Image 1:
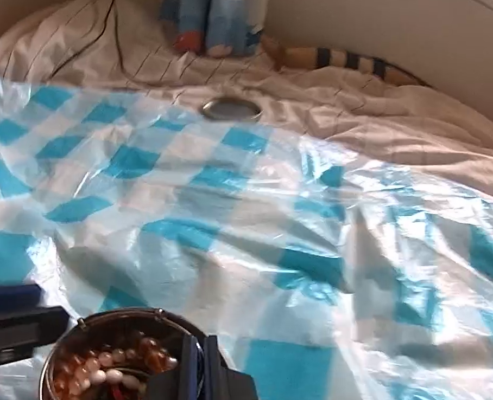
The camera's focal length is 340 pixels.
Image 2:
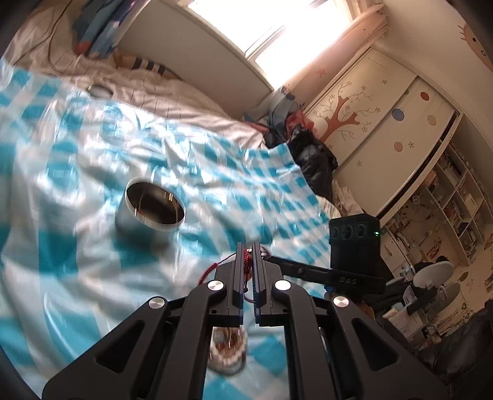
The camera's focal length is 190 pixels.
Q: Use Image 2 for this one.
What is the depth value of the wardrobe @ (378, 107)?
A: 51.9 in
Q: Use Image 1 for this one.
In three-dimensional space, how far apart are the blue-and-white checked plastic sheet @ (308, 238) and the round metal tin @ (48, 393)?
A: 9.6 in
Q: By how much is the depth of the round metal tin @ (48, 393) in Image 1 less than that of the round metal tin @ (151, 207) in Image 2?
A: 6.4 in
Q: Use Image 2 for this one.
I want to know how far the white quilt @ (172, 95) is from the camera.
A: 29.4 in
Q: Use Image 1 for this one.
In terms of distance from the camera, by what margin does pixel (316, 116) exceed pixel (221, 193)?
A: 9.2 in
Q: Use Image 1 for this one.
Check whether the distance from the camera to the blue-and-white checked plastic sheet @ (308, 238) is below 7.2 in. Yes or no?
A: no
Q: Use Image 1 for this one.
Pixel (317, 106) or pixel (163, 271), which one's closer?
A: pixel (163, 271)
